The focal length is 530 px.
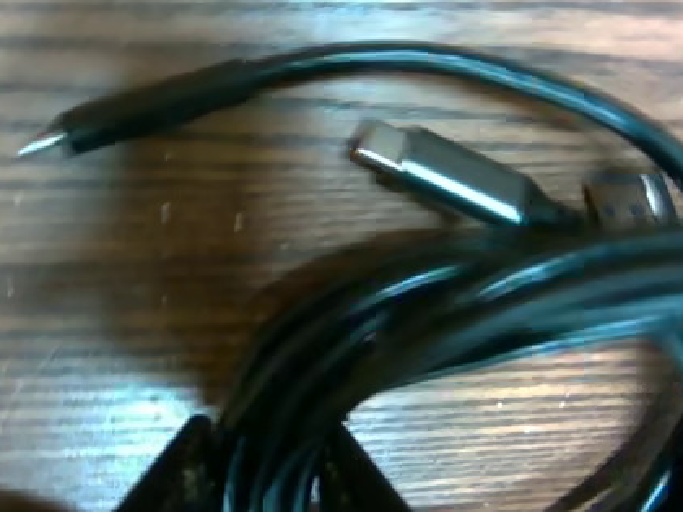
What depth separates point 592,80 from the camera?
0.101 meters

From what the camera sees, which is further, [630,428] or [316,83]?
[630,428]

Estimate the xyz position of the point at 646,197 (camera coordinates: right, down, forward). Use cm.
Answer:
(5.6, -1.1, 10.5)

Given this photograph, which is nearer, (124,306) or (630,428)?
(124,306)

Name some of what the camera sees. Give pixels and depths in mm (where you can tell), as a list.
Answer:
- silver plug (443,174): 96 mm
- cables (483,309)

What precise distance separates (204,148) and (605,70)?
0.239 ft

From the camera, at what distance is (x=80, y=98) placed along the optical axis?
0.268 feet

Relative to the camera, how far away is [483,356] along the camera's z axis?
0.096 meters

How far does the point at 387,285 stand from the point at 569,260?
0.031 m

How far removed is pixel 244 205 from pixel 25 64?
0.138 feet

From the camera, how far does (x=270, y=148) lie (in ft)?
0.299

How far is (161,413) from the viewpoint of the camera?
0.102 metres

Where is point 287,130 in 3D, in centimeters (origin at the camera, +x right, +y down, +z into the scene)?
(-1.0, -2.2, 9.1)

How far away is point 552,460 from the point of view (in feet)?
0.417

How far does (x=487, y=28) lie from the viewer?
93 mm

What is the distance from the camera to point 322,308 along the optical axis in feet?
0.318

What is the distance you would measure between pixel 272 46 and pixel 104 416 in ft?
0.251
